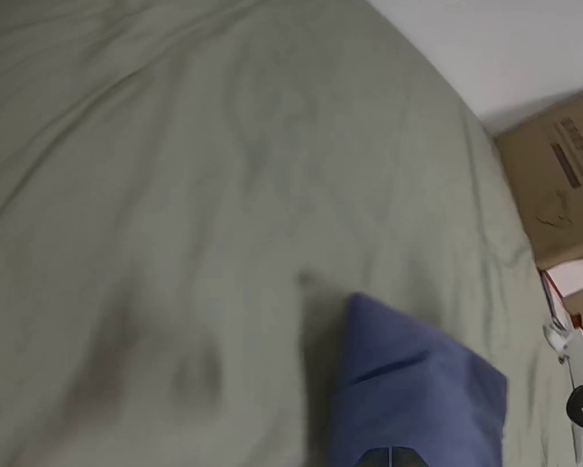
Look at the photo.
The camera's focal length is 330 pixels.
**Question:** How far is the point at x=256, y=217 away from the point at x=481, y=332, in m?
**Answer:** 0.31 meters

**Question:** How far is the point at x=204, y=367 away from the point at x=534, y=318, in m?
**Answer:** 0.66 meters

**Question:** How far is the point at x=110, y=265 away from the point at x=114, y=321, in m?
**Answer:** 0.03 meters

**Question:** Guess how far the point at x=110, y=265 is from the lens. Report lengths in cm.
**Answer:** 15 centimeters

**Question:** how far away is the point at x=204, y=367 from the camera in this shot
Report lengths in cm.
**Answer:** 15 centimeters

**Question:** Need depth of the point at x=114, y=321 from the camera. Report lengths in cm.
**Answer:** 14 centimeters

